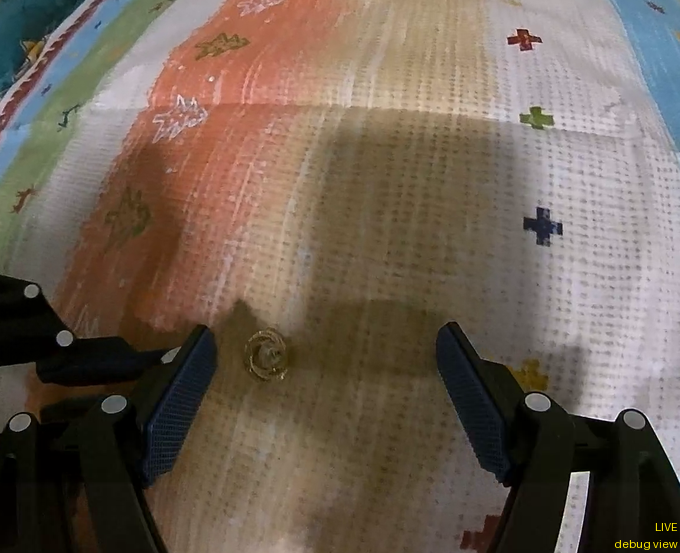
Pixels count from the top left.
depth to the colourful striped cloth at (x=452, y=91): 149 millimeters
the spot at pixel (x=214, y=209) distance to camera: 153 millimeters
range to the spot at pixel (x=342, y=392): 119 millimeters
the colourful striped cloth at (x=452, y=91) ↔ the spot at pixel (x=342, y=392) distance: 139 millimeters
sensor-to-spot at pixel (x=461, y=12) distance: 168 millimeters
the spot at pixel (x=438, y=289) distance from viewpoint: 124 millimeters
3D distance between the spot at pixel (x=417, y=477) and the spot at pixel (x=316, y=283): 78 millimeters
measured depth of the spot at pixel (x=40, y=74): 294 millimeters
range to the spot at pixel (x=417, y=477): 105 millimeters
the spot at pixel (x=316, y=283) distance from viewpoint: 133 millimeters
